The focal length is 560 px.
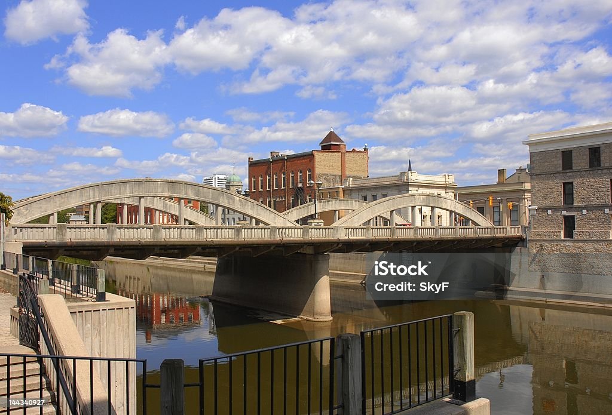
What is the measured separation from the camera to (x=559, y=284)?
124 feet

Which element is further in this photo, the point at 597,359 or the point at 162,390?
the point at 597,359

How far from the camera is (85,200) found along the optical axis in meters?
24.6

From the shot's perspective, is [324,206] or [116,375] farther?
[324,206]

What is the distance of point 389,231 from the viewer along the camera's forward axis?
3359 cm

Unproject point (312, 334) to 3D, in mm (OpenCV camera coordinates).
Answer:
(351, 6462, 28422)

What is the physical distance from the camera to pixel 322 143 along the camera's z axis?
76.0 m

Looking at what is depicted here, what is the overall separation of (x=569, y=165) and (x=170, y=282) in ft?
113

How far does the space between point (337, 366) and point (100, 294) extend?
828cm

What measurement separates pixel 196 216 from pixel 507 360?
24.8 metres

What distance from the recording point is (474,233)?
38.8 metres

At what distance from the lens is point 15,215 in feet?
75.3

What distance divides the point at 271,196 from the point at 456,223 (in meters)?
27.3

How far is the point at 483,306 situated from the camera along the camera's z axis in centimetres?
3697

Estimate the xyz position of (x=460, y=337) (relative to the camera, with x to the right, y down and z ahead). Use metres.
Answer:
(1.91, 1.60, 6.88)

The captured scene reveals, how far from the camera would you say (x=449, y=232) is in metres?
37.2

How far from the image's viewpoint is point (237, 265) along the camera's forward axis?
123 feet

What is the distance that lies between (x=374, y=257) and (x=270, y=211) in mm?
17479

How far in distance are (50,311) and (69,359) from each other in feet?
6.04

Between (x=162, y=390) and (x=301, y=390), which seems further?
(x=301, y=390)

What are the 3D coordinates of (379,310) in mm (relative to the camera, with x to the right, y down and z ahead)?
(4751, 6617, 35875)

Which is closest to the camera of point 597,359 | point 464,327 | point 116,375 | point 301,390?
point 464,327

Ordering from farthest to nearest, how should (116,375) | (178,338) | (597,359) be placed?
(178,338) > (597,359) > (116,375)
